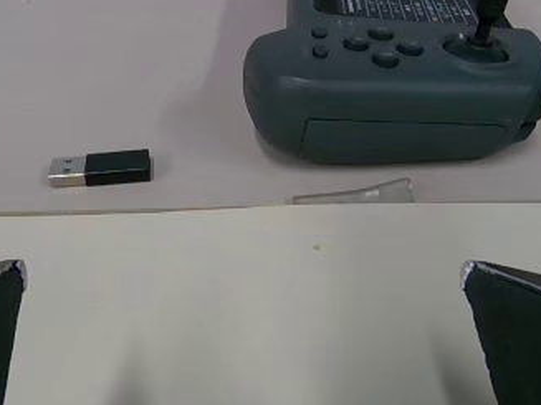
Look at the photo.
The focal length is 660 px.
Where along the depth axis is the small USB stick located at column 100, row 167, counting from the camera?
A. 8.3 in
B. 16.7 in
A. 8.3 in
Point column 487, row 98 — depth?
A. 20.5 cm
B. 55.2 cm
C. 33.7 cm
A. 20.5 cm
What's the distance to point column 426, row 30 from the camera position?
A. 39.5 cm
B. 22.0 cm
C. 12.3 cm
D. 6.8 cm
B. 22.0 cm
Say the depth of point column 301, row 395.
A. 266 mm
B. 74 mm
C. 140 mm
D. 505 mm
C. 140 mm
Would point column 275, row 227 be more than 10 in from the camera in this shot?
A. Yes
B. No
B. No
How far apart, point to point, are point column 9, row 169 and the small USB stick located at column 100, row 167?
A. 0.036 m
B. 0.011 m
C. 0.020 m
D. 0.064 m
A. 0.036 m
